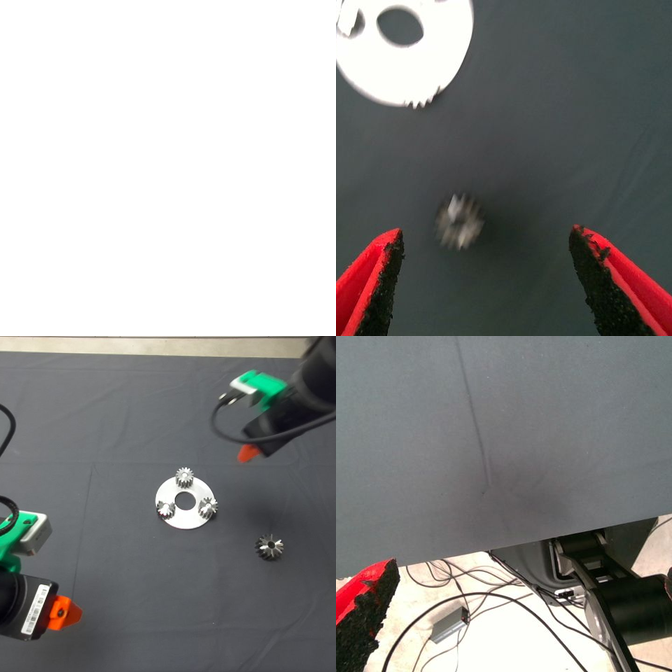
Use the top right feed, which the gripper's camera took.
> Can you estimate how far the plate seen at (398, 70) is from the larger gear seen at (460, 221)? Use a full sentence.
Measured in 3D, the distance from the larger gear seen at (460, 221) to the plate seen at (398, 70) is 17.0 centimeters.
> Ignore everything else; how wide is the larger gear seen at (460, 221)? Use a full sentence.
Width-wise, the larger gear seen at (460, 221) comes in at 5.1 centimeters.
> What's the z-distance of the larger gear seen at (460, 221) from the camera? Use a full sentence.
The range from the camera to the larger gear seen at (460, 221) is 29.4 centimeters.
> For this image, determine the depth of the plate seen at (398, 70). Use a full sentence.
Measured from the camera, the plate seen at (398, 70) is 26.9 centimeters away.
